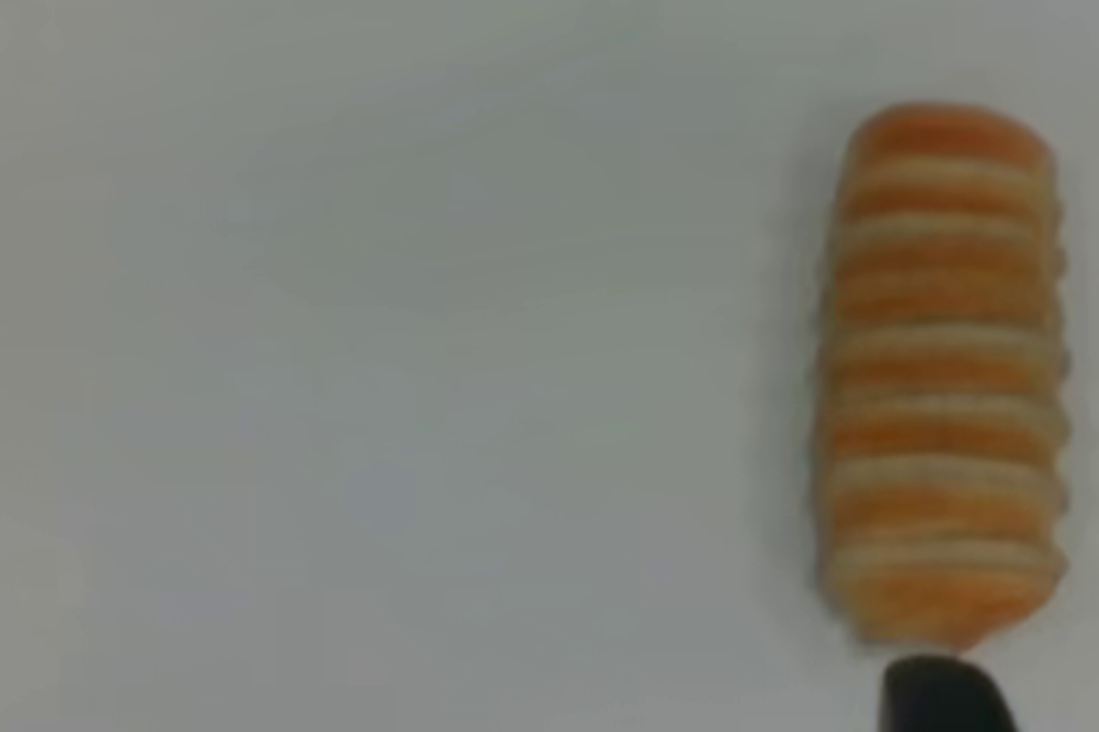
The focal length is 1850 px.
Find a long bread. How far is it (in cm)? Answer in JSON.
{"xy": [945, 378], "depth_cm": 47.2}
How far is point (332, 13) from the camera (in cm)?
56.2
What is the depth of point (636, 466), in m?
0.508
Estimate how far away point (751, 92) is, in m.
0.547
